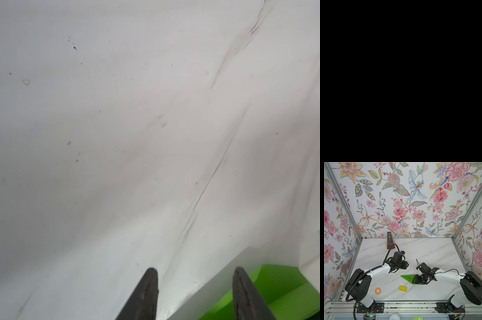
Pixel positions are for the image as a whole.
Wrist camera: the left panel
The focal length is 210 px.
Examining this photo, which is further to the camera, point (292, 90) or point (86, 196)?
point (292, 90)

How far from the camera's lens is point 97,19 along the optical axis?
20.1cm

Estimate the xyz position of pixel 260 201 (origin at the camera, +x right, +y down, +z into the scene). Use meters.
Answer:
(0.110, 0.042, 0.211)

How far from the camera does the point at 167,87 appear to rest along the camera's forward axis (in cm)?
20.7

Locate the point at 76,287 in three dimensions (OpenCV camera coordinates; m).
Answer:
(-0.057, 0.084, 0.160)

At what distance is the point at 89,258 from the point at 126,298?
40mm

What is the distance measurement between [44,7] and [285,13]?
30.2 centimetres

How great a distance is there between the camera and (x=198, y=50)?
0.224 meters

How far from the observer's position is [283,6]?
0.282 meters

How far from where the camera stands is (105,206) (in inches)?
6.84

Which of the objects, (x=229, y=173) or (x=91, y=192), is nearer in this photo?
(x=91, y=192)

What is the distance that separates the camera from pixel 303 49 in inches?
10.93

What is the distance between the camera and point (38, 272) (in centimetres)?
15.7

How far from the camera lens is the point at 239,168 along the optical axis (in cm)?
21.1

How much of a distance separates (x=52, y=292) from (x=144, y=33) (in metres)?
0.215

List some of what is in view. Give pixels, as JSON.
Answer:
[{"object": "paper plane", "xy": [278, 287]}]

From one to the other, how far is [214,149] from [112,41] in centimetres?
13.3

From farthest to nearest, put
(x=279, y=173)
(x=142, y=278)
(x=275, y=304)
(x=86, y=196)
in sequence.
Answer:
(x=279, y=173) → (x=275, y=304) → (x=86, y=196) → (x=142, y=278)
